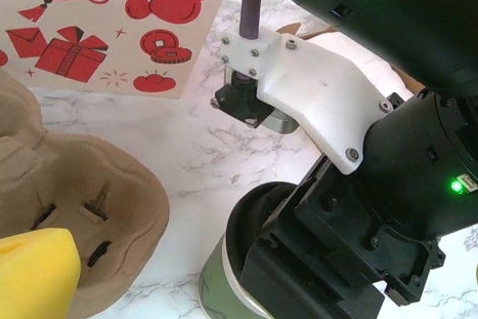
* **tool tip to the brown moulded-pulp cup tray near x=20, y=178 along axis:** 13.1 centimetres
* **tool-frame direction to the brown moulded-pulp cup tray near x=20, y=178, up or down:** down
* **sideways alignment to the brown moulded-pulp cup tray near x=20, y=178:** left: 16.4 centimetres
